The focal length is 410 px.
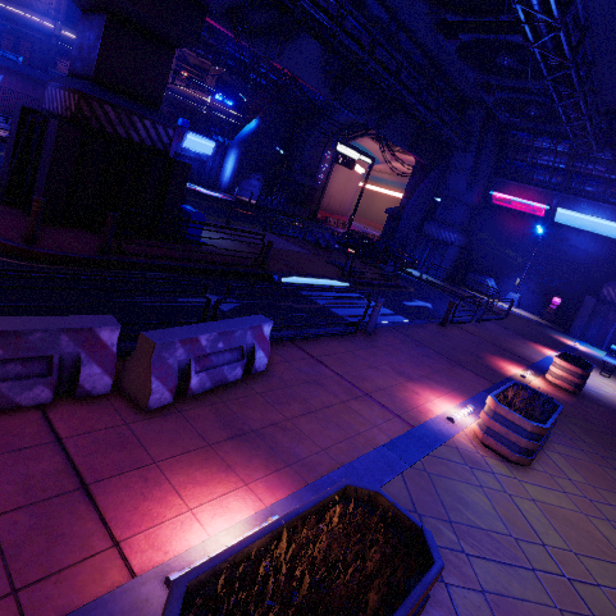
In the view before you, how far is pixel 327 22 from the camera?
596 inches

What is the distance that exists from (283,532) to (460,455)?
181 inches

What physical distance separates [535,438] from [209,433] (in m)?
5.37

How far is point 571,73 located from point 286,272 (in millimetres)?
12397

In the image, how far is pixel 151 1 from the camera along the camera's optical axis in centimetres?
1092

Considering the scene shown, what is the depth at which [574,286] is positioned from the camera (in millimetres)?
28648

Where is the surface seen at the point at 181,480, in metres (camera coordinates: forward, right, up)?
(4.46, -1.30, -1.76)

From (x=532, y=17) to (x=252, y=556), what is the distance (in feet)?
49.2

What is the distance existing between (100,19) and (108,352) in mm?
10967

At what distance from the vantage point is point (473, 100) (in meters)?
27.0

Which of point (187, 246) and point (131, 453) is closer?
point (131, 453)

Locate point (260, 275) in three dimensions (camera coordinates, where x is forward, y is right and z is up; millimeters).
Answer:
(14161, -1620, 1157)

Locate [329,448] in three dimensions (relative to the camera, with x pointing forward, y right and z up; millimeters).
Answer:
(5847, 309, -1910)

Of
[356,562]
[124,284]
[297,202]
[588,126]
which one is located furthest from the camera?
[297,202]

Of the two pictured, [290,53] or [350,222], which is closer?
[290,53]

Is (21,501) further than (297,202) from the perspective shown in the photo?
No

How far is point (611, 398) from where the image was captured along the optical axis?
13.9 m

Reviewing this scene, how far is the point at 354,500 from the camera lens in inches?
155

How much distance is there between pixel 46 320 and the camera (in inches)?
186

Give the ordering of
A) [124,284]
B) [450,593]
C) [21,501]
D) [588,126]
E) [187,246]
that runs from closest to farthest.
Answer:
[21,501], [450,593], [124,284], [187,246], [588,126]

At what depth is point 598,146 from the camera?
2053 cm

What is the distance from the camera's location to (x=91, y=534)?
11.9 feet

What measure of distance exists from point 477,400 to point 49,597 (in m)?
8.50
